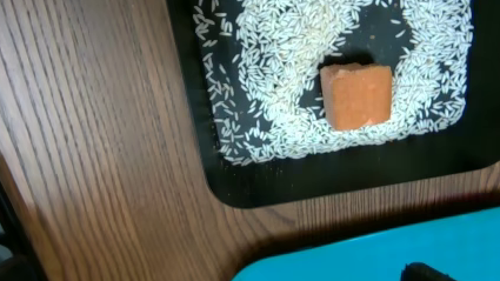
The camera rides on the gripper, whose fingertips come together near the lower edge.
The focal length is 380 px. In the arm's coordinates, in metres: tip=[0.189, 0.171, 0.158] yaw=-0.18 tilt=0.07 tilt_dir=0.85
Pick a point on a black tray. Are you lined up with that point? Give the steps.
Black tray: at (461, 148)
Spot straight below the gripper: (208, 98)
Error right in the image ~ 0.174 m
Error up in the image ~ -0.034 m
Image right, in the arm's axes = (cos(yaw), sin(yaw)) = (cos(-0.18), sin(-0.18)) = (0.984, -0.179)
Image up, in the arm's axes = (-sin(yaw), cos(yaw)) = (0.179, 0.984)
Move = error right * image right + error up * image up = 0.174 * (0.984, -0.179) + (-0.034) * (0.179, 0.984) = (0.165, -0.065) m
Target = tip + move = (0.189, 0.171) + (0.165, -0.065) = (0.354, 0.106) m
Distance to move = sqrt(0.165**2 + (-0.065)**2) = 0.177 m
Lined up (within 0.02 m)? 0.177 >= 0.02, so no
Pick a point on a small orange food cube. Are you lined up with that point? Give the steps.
Small orange food cube: at (357, 86)
Spot straight below the gripper: (208, 98)
Error right in the image ~ 0.086 m
Error up in the image ~ 0.015 m
Image right, in the arm's axes = (cos(yaw), sin(yaw)) = (cos(-0.18), sin(-0.18)) = (0.984, -0.179)
Image up, in the arm's axes = (-sin(yaw), cos(yaw)) = (0.179, 0.984)
Move = error right * image right + error up * image up = 0.086 * (0.984, -0.179) + 0.015 * (0.179, 0.984) = (0.087, -0.001) m
Target = tip + move = (0.189, 0.171) + (0.087, -0.001) = (0.276, 0.170) m
Distance to move = sqrt(0.087**2 + (-0.001)**2) = 0.087 m
Lined up (within 0.02 m)? 0.087 >= 0.02, so no
